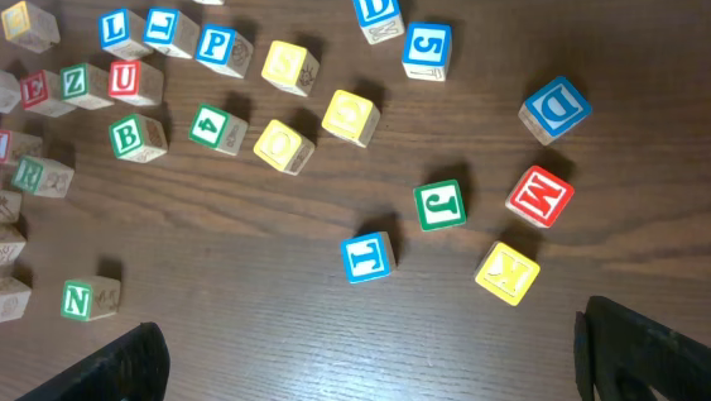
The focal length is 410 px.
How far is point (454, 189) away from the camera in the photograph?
271 millimetres

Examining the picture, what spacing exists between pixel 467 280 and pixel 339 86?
17.9cm

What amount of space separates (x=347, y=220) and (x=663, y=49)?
25.0cm

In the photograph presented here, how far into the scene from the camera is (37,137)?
404mm

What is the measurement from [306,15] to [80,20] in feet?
0.788

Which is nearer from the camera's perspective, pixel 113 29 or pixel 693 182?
pixel 693 182

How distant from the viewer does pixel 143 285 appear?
363 mm

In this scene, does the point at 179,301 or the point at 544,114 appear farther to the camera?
the point at 179,301

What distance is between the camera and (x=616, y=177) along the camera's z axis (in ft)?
0.900

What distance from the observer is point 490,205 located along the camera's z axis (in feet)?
0.963

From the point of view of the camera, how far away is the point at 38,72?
1.215ft

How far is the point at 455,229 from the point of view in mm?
299

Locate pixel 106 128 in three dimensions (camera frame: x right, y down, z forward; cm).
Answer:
(-23.4, -6.8, 38.5)

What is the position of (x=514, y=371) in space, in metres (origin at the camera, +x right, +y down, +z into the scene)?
(0.110, 0.118, 0.283)

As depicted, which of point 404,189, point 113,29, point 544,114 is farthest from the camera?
point 113,29

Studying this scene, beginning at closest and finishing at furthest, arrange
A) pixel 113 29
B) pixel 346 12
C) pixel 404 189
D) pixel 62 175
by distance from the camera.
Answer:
1. pixel 404 189
2. pixel 346 12
3. pixel 113 29
4. pixel 62 175

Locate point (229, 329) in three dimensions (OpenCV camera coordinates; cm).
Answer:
(-10.4, 10.6, 33.9)

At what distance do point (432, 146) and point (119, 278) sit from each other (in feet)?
0.983

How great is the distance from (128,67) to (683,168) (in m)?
0.426

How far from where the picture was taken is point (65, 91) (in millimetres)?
362

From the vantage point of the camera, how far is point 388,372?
0.305 meters

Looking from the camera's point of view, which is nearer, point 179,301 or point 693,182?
point 693,182

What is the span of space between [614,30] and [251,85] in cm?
27.9
